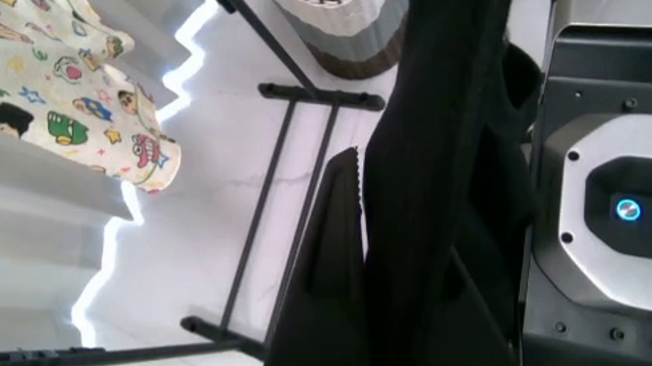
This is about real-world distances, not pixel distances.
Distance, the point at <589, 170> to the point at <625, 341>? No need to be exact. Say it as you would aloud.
Five inches
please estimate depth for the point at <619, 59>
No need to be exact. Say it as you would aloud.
Fourteen inches
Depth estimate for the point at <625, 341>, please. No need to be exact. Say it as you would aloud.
Eleven inches
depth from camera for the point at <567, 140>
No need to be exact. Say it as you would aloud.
Thirteen inches
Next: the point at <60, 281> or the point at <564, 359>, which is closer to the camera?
The point at <564, 359>
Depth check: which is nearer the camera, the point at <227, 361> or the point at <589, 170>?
The point at <589, 170>
